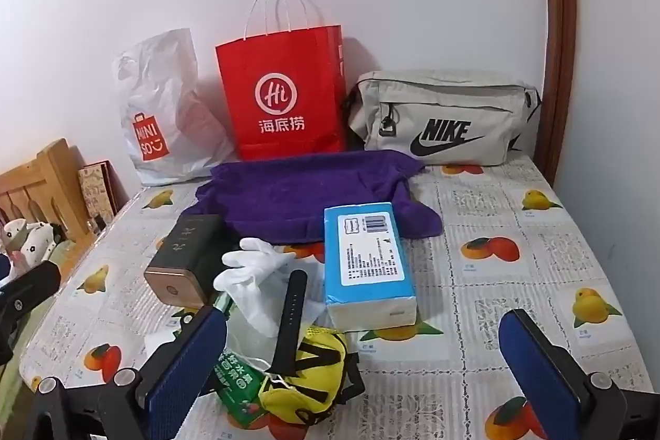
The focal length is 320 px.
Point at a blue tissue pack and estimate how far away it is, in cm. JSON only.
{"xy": [369, 289], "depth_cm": 31.0}
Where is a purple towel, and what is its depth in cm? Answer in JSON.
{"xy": [271, 200], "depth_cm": 54.7}
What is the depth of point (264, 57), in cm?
53.0
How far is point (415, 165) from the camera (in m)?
0.59
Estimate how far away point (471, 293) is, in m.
0.36
